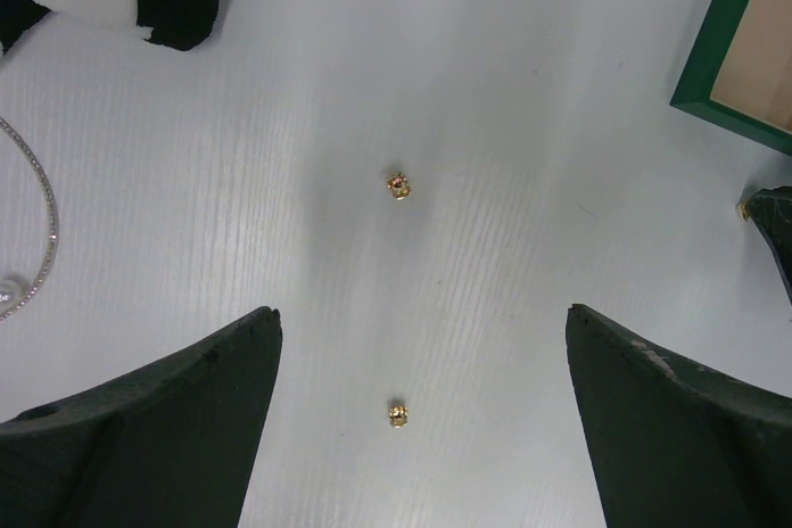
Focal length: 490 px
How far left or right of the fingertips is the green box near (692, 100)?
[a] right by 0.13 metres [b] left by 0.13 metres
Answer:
a
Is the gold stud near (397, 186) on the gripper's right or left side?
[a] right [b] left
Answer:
b
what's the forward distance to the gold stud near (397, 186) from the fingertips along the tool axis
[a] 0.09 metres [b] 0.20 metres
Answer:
a
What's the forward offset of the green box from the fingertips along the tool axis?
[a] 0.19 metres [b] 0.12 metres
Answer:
b
